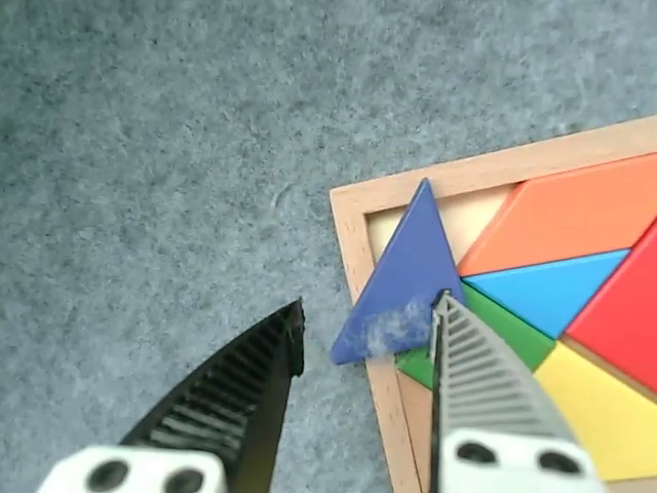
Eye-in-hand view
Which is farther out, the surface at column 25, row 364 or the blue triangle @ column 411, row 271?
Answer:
the surface at column 25, row 364
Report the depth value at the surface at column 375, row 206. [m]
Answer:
0.142 m
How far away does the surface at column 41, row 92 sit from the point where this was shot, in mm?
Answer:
164 mm
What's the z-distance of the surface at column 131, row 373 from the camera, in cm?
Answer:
17.7 cm
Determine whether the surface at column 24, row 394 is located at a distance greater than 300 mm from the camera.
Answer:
no
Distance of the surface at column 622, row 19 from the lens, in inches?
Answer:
5.1 in
